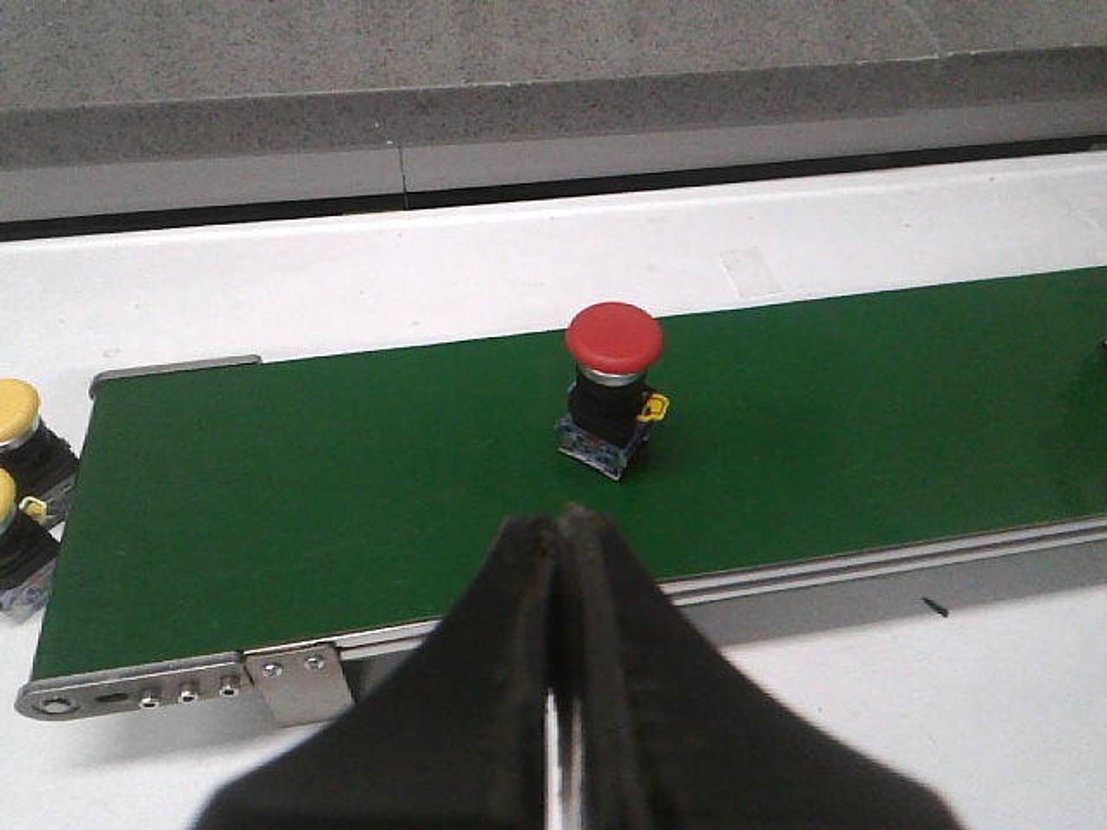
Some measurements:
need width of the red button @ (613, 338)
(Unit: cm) Just about 3.8 centimetres.
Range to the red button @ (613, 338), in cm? Estimated at 33.3 centimetres.
